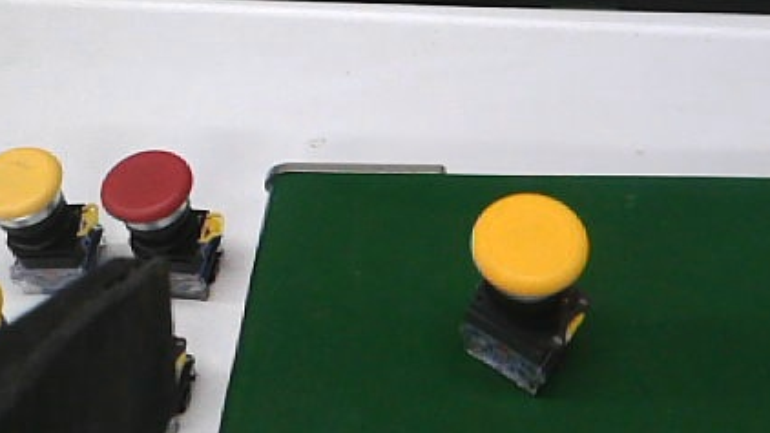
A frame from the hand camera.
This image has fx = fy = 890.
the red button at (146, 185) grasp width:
3.6cm.
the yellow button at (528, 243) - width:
3.8cm.
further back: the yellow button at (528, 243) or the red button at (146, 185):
The red button.
